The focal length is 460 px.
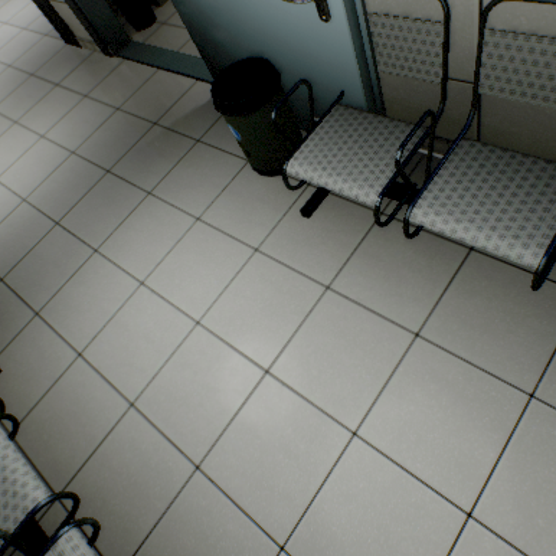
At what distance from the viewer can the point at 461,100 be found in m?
2.08

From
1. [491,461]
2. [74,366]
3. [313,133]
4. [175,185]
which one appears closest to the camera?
[491,461]

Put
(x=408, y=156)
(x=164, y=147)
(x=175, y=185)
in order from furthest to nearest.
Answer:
1. (x=164, y=147)
2. (x=175, y=185)
3. (x=408, y=156)

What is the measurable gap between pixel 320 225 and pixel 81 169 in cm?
204

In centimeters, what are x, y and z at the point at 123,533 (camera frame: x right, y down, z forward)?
(-65, 108, 204)

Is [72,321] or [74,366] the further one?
[72,321]

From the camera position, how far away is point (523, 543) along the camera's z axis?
1.52m

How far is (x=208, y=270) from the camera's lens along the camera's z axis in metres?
2.60

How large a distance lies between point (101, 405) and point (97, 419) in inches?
2.8

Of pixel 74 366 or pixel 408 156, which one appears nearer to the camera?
pixel 408 156

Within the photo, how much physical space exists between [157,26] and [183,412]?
12.0ft

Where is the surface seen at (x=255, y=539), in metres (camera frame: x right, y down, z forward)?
(-0.08, 1.02, 1.84)

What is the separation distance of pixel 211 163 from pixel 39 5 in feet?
9.09

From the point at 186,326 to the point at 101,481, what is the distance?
80 cm

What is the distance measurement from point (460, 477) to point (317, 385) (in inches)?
26.5

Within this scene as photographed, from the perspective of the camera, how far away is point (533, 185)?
1.64 m

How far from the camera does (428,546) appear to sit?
1.62 meters

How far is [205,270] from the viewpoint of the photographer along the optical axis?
8.57 feet

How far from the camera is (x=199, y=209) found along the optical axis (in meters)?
2.87

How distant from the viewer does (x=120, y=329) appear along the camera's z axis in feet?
8.56

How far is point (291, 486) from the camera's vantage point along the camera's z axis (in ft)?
6.19

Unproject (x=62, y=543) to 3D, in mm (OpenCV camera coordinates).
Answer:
(-705, 878, 1612)

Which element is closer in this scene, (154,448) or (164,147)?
(154,448)
